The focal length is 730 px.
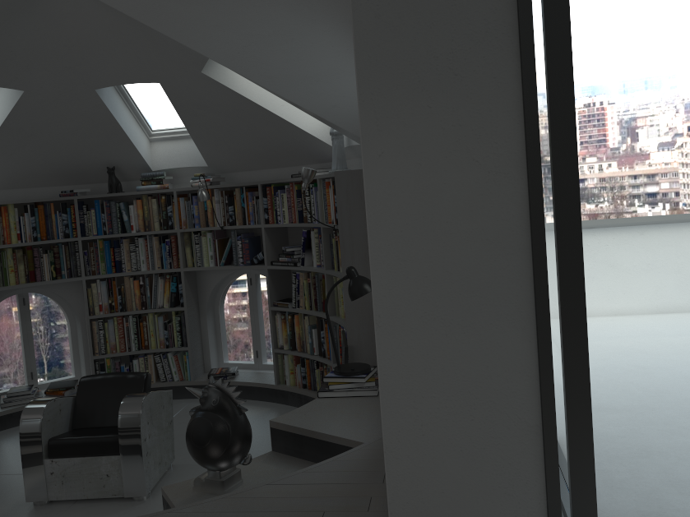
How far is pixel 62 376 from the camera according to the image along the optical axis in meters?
23.6

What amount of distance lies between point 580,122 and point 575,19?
2505 millimetres

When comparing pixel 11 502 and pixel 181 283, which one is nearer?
pixel 11 502

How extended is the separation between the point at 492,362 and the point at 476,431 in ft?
0.79

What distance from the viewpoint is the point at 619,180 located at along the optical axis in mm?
17632

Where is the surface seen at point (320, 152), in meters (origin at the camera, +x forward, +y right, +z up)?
(6.22, -0.21, 0.91)

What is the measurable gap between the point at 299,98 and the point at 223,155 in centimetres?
301

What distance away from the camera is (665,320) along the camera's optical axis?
5822 mm

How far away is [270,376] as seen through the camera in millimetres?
7095

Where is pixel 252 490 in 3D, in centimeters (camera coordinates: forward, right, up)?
(312, -40, -98)

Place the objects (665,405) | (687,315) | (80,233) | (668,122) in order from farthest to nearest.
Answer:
1. (668,122)
2. (80,233)
3. (687,315)
4. (665,405)

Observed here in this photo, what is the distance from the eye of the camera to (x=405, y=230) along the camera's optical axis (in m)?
2.39

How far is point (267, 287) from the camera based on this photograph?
666cm

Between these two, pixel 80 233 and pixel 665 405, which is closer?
pixel 665 405

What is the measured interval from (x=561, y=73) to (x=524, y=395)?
1.04m

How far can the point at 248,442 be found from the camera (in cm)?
351

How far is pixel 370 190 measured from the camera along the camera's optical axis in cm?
239

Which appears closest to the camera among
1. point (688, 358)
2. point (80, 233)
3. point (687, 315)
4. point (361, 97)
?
point (361, 97)

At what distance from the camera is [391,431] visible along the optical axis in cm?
247

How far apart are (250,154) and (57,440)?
3.08 m

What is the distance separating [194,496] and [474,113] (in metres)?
2.31

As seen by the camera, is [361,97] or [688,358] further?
[688,358]

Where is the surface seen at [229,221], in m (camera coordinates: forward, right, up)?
(6.83, -1.08, 0.35)
